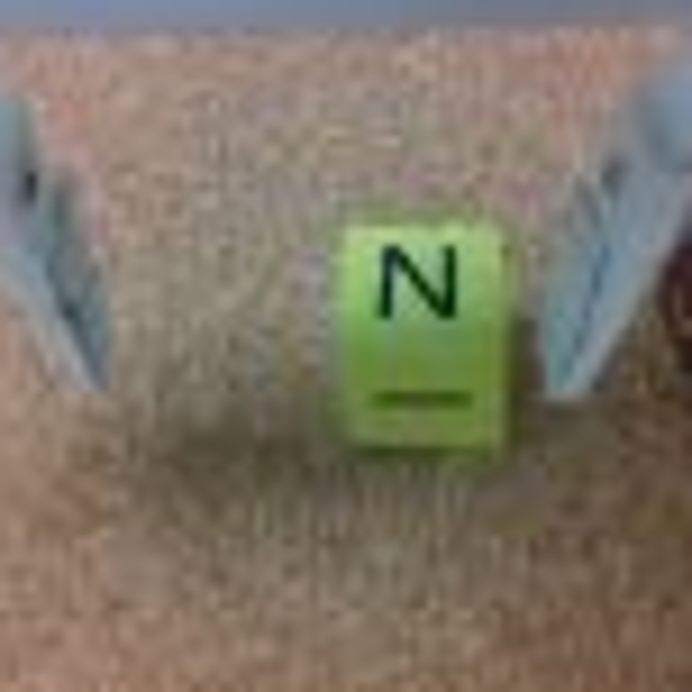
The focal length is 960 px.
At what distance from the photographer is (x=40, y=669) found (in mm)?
193

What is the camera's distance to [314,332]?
0.790 feet

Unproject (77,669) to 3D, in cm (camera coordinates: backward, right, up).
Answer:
(-19.3, -5.3, -6.4)

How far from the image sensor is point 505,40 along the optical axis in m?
0.305

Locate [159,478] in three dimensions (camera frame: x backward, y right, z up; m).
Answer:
(-0.218, -0.042, -0.030)

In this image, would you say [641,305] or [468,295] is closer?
[468,295]

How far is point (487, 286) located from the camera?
196 mm

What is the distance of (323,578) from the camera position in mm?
199

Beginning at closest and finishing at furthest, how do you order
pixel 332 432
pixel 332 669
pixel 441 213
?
1. pixel 332 669
2. pixel 332 432
3. pixel 441 213

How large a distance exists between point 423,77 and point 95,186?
10.5 cm

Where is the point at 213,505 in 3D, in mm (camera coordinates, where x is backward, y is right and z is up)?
(-213, -29, -35)

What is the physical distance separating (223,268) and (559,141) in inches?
4.05

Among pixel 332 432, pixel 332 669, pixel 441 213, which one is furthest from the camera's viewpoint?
pixel 441 213

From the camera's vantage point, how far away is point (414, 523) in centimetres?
20.5

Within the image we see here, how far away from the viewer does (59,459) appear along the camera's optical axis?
22.4 centimetres

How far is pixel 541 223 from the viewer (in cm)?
25.5

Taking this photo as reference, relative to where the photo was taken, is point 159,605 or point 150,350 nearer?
point 159,605

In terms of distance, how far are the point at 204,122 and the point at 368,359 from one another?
13.5cm

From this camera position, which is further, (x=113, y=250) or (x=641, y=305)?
(x=113, y=250)

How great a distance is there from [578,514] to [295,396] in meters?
0.071

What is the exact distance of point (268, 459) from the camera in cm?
21.9

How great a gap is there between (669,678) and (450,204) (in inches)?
5.27

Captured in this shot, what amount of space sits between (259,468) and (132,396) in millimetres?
39
